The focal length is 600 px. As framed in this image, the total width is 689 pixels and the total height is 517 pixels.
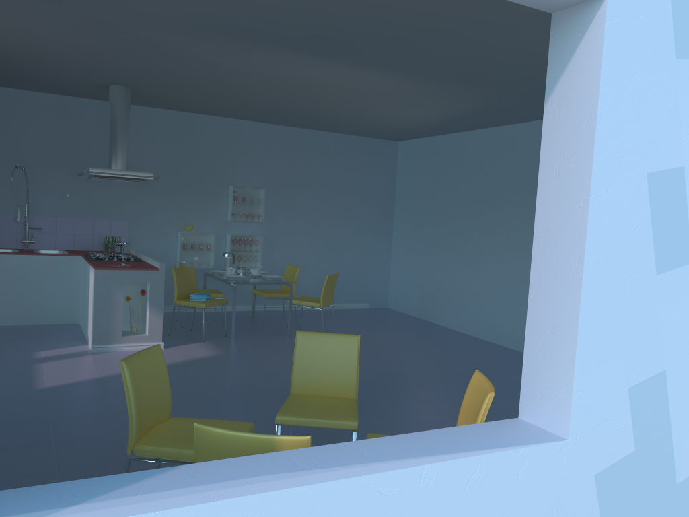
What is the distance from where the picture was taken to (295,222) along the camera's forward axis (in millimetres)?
8207

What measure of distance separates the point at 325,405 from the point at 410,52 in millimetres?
2545

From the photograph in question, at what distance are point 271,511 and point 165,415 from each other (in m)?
1.50

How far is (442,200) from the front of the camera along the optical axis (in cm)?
782

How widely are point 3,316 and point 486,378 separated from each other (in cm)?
550

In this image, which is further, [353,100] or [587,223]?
[353,100]

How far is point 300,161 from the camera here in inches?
322

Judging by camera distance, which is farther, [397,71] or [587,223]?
[397,71]

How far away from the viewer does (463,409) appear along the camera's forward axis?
2538 mm

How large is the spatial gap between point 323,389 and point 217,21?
2373 millimetres

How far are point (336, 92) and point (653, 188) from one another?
422cm

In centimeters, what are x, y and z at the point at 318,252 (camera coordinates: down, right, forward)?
(-9, -37, 842)

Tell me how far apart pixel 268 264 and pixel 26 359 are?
364 cm

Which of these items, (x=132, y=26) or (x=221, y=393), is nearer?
(x=132, y=26)

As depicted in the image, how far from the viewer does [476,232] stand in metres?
7.15

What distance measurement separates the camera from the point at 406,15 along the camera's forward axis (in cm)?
345

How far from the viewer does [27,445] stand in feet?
10.5

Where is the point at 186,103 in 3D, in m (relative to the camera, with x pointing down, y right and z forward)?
(-1.76, -1.79, 6.76)

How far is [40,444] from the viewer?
3215 mm

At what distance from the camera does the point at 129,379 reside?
2359 millimetres

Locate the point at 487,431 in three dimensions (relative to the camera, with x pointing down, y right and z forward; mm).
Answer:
(512, 422, 1762)

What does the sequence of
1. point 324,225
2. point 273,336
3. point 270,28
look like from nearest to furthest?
point 270,28, point 273,336, point 324,225

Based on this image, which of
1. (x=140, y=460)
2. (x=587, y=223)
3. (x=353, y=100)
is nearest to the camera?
(x=587, y=223)
